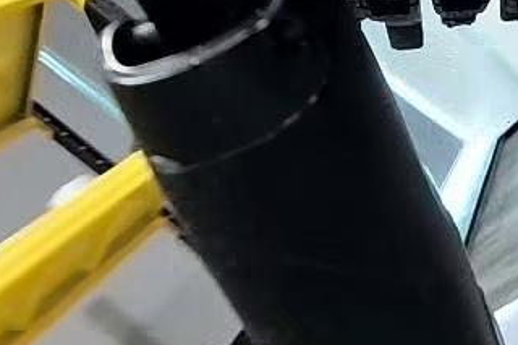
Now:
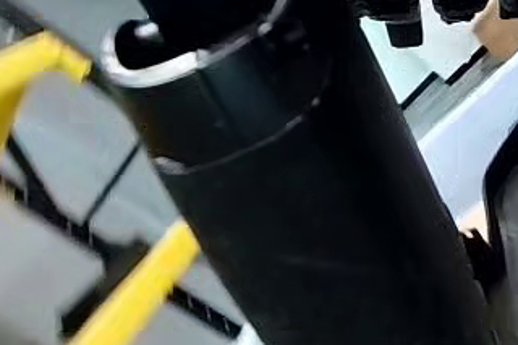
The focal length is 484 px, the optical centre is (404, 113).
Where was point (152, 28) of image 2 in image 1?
on the gripper
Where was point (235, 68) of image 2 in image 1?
on the gripper
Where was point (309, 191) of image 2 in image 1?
on the gripper
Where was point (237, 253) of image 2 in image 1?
on the gripper
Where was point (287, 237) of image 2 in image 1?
on the gripper
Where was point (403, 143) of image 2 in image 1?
on the gripper
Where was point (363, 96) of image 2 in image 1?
on the gripper
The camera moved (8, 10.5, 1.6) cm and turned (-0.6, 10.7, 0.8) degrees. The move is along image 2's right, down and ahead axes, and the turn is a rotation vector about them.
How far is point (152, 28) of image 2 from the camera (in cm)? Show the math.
Match in image 1: it moves with the camera, so can't triangulate
Estimated depth: about 5.7 cm
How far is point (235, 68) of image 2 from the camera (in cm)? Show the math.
Match in image 1: it moves with the camera, so can't triangulate
Estimated depth: about 5.1 cm
